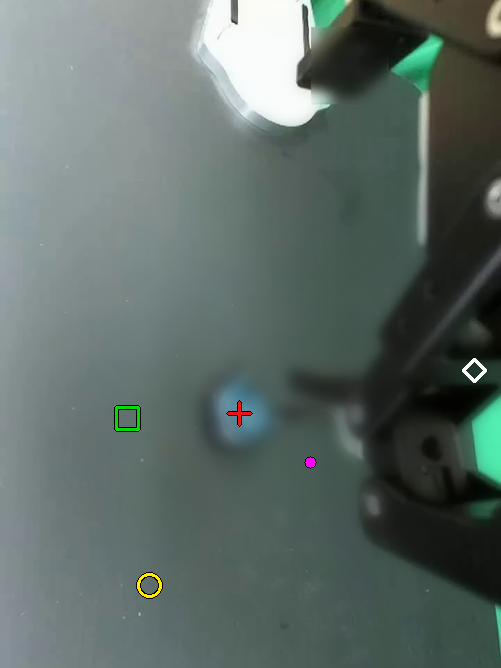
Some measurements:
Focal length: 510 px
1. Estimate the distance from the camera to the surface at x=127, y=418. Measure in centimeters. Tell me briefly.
Roughly 45.1 centimeters from the viewpoint.
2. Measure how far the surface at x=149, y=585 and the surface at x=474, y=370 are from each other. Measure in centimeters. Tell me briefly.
About 40.9 centimeters apart.
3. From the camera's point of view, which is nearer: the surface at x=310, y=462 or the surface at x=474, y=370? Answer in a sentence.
I'd say the surface at x=474, y=370.
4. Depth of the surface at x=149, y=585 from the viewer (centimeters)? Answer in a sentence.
The depth is 43.0 centimeters.
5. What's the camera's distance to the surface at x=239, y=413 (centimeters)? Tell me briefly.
Approximately 47.4 centimeters.
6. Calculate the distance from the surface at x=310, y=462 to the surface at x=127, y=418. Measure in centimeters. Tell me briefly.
Roughly 20.7 centimeters in a straight line.
